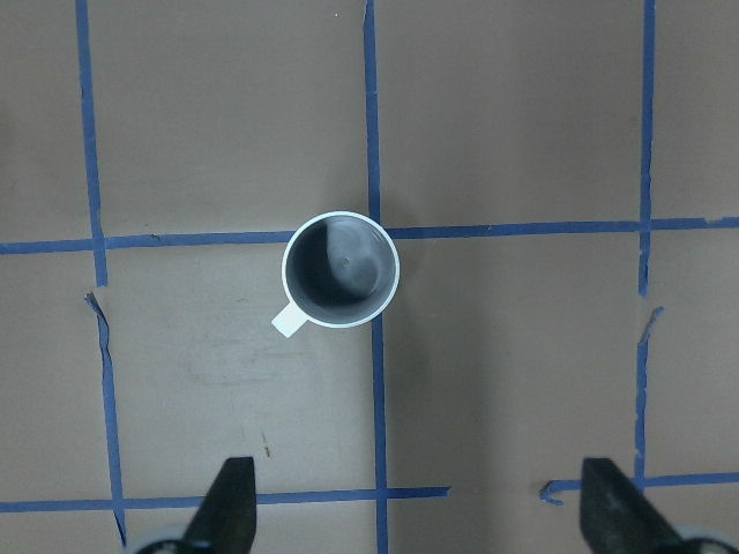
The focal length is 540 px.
[request] Report the distance the cup @ (340, 260) lies ahead of the fingertips along the gripper's heading. (in cm)
[reply] 31.7 cm
[request] I'm aiming for the cup @ (340, 260): left or right from here?
[reply] left
[request] Quick one: in the hand's frame, is the cup @ (340, 260) up or down from the tool line, and how far in cm?
[reply] up: 3.9 cm
